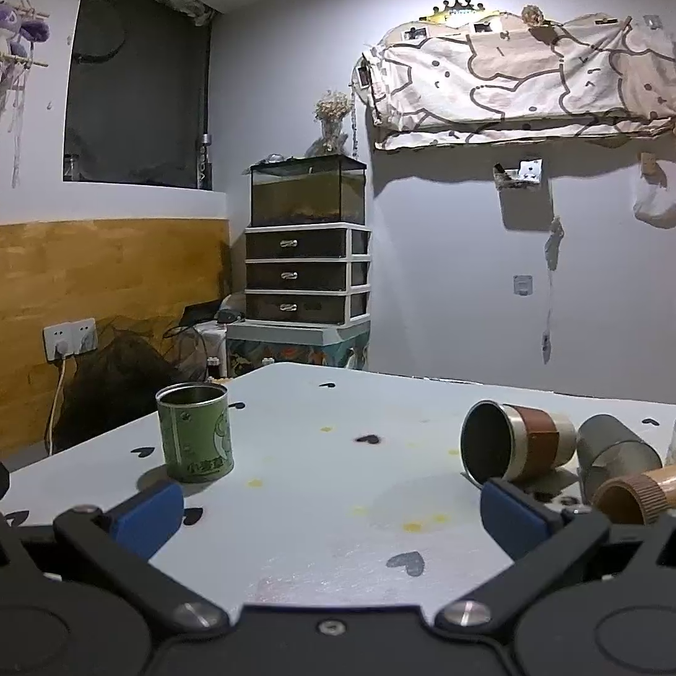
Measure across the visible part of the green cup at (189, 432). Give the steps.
Real size: about 6.7 cm
Opposite edges: (161, 435), (229, 429)
Apparent size = sqrt((229 - 161)^2 + (435 - 429)^2) = 68 px
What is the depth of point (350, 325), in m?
1.289
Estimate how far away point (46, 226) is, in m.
0.941
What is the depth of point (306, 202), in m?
1.249
